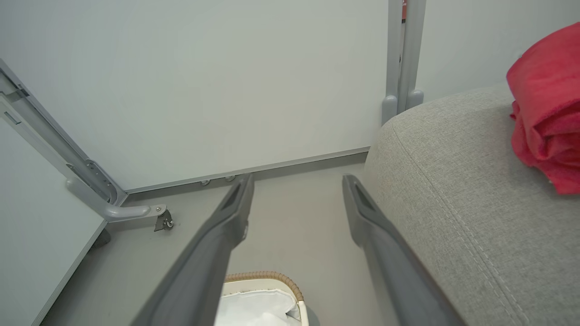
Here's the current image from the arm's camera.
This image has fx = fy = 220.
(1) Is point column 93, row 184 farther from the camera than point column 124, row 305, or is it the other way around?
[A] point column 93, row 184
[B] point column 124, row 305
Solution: [A]
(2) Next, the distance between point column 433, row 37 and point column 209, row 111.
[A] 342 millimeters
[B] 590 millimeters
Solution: [B]
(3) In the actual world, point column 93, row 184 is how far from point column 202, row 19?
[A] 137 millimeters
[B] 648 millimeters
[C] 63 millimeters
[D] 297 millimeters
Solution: [B]
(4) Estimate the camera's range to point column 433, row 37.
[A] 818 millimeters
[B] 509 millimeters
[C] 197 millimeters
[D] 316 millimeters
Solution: [B]
